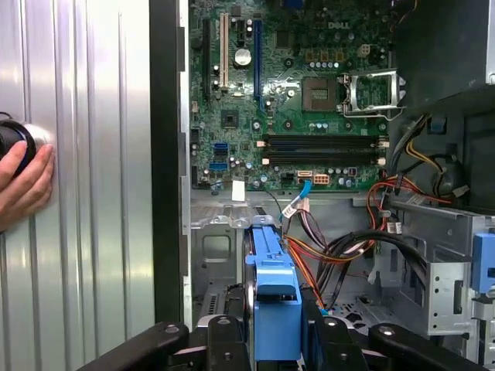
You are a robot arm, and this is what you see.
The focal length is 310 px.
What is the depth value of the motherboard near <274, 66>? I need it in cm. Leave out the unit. 36.9
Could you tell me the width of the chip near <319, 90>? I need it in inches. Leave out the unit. 1.6
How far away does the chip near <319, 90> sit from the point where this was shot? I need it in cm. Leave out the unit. 37.2
